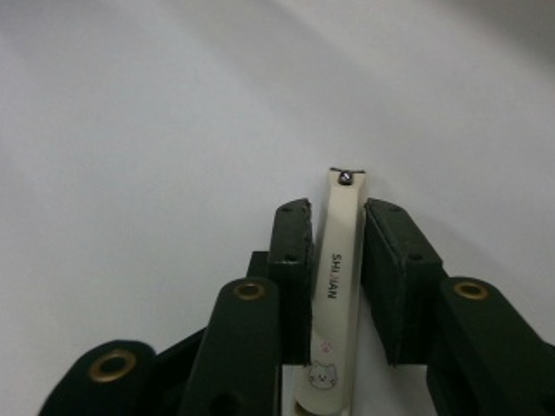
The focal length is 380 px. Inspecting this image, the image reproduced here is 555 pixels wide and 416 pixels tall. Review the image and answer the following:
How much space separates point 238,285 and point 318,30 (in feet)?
0.39

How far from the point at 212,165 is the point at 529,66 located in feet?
0.39

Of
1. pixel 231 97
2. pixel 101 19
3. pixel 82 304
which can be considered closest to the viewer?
pixel 82 304

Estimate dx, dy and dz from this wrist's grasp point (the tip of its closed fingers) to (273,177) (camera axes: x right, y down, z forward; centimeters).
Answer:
(-1.9, -1.6, 1.4)

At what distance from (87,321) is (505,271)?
0.12m

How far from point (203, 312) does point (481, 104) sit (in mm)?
114

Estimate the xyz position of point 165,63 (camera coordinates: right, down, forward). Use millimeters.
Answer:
(-44, -57, 152)

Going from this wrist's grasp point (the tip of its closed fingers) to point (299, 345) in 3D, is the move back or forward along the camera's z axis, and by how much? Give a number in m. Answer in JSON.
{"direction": "back", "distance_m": 0.037}

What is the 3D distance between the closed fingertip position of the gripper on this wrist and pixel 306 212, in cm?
2.3

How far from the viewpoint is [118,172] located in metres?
0.14

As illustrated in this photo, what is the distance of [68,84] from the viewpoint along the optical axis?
0.15m

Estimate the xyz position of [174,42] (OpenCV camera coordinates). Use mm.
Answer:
(-42, -67, 156)

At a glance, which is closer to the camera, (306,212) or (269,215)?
(306,212)

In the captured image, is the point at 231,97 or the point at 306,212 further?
the point at 231,97

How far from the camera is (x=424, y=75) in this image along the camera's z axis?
13.3 cm

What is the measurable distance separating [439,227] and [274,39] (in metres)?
0.10

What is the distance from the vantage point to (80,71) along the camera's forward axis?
0.16 m

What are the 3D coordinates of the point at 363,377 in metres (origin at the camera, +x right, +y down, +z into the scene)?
(0.023, 0.045, 0.098)

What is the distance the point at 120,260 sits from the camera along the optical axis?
122 millimetres

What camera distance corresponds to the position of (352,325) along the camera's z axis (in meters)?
0.08

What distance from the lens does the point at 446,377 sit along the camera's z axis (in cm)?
6.4

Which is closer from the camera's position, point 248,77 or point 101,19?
point 248,77

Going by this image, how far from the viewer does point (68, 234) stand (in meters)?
0.13

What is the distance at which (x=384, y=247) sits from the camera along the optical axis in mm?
77

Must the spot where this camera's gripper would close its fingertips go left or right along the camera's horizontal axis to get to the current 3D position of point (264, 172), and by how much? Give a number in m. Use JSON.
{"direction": "left", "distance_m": 0.022}

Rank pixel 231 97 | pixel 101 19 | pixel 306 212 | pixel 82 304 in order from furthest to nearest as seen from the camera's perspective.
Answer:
1. pixel 101 19
2. pixel 231 97
3. pixel 82 304
4. pixel 306 212

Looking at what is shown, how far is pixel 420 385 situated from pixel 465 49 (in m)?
0.12
